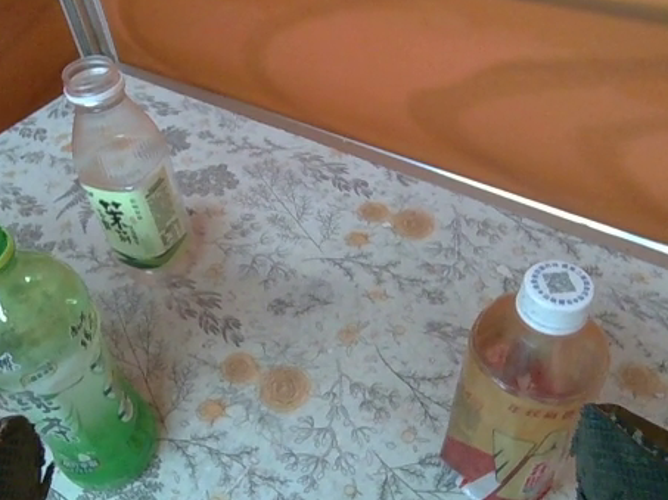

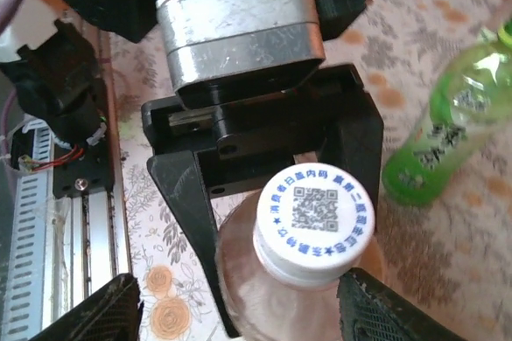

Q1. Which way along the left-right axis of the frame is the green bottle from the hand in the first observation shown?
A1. left

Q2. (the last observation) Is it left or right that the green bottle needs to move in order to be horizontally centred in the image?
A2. left

